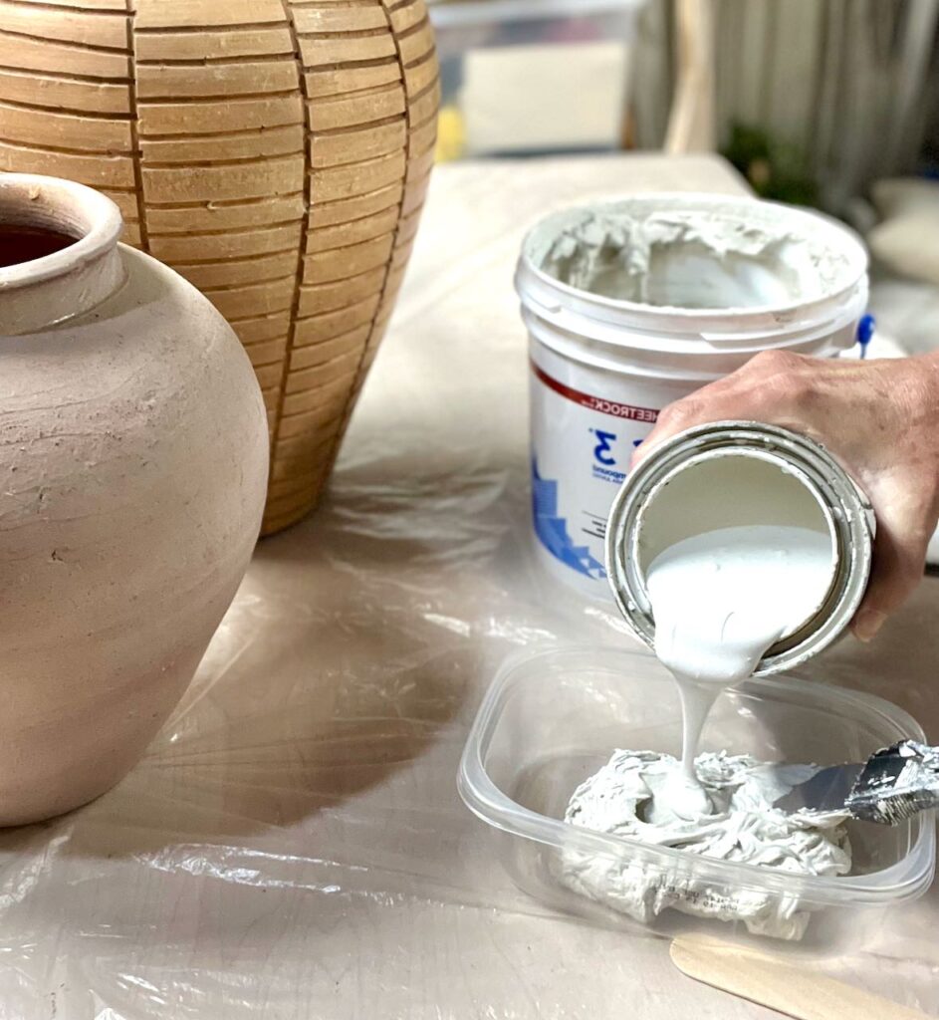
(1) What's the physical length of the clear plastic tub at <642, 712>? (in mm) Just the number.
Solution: 181
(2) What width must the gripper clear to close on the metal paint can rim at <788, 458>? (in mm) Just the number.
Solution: 94
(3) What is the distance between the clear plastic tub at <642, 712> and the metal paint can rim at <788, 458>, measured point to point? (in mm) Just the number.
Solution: 132
